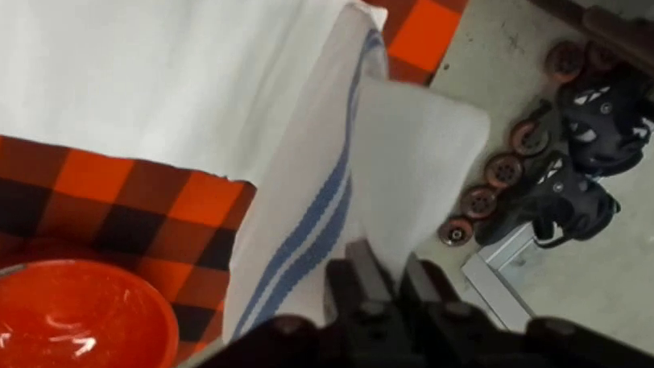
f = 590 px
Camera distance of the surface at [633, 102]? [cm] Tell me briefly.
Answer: The surface at [633, 102] sits 152.6 centimetres from the camera.
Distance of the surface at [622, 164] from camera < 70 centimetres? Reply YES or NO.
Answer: NO.
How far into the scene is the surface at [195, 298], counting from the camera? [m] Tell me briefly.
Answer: The camera is separated from the surface at [195, 298] by 0.467 metres.
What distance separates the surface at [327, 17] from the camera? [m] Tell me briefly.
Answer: The camera sees the surface at [327, 17] at a depth of 0.358 metres.
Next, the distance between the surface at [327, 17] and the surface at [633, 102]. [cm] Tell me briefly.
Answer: The surface at [633, 102] lies at a distance from the surface at [327, 17] of about 138.5 centimetres.
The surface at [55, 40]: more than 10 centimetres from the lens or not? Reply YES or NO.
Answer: YES.
